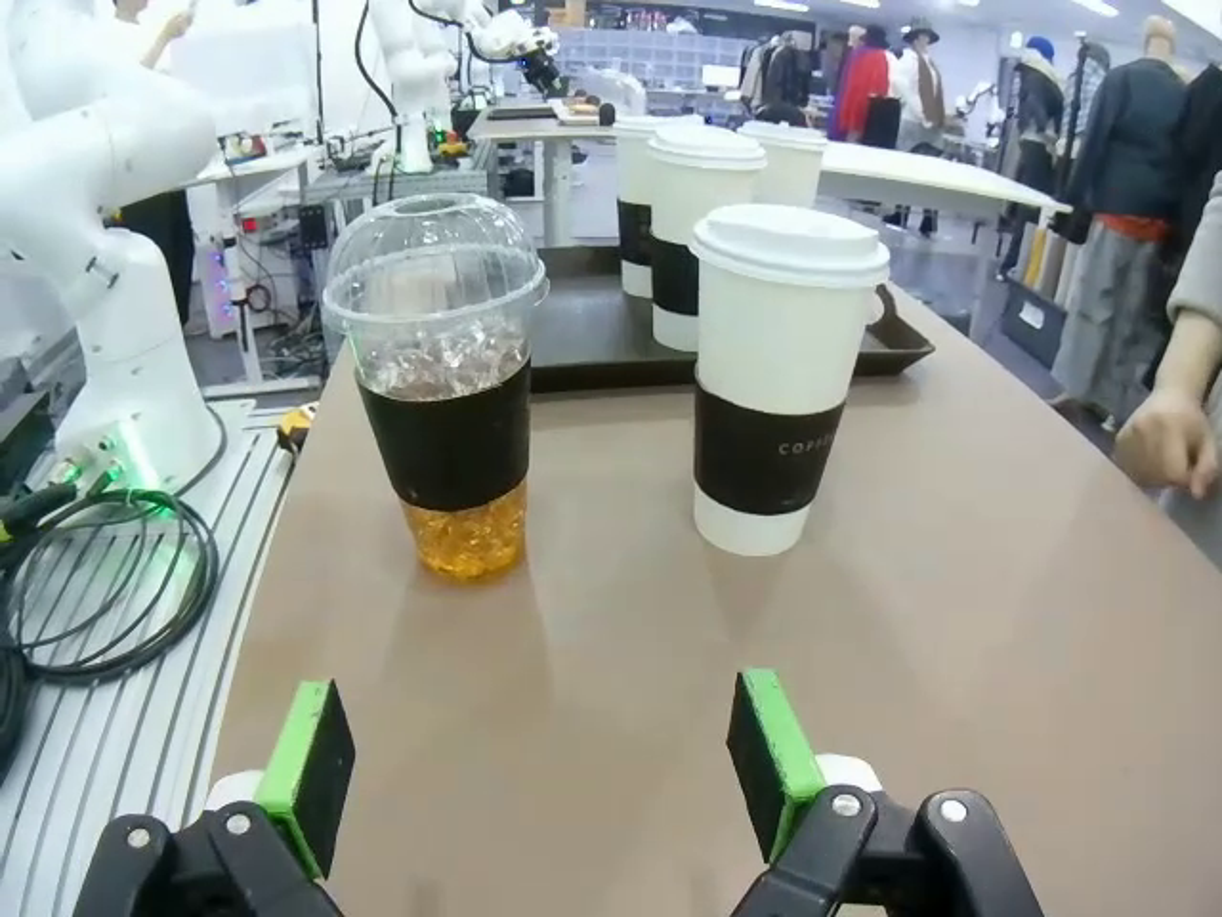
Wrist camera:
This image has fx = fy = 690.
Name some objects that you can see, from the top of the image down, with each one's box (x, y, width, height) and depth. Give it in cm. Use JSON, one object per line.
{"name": "clothed mannequin", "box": [107, 0, 88, 325], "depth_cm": 198.9}
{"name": "clothed mannequin", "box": [1052, 17, 134, 407], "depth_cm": 187.0}
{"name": "clothed mannequin", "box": [884, 17, 63, 222], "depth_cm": 416.5}
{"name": "clothed mannequin", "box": [836, 25, 58, 118], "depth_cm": 471.4}
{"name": "clothed mannequin", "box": [1001, 36, 63, 237], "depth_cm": 319.2}
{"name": "white paper coffee cup", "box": [613, 115, 90, 183], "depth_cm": 55.9}
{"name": "white paper coffee cup", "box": [739, 120, 88, 86], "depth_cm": 58.5}
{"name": "white paper coffee cup", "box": [649, 124, 117, 228], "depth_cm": 45.1}
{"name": "white table", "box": [819, 141, 250, 203], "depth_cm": 167.1}
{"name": "white table", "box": [183, 147, 138, 250], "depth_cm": 188.9}
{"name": "clear plastic cup", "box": [323, 195, 225, 386], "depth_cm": 24.5}
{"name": "white paper coffee cup", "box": [691, 204, 199, 352], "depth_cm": 26.5}
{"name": "dark serving tray", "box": [533, 246, 401, 148], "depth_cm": 58.4}

